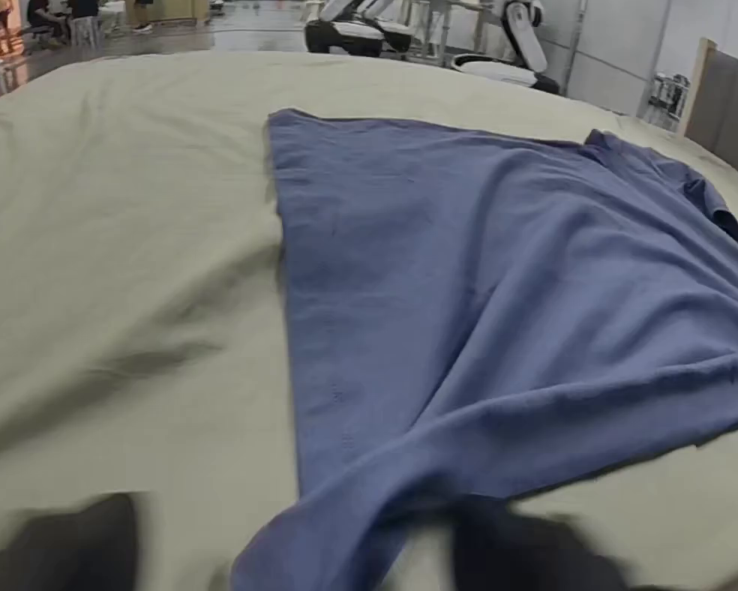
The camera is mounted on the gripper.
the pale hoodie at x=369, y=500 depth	Can't see any pale hoodie.
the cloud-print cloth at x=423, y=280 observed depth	No cloud-print cloth visible.
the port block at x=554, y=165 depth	Not visible.
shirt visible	True.
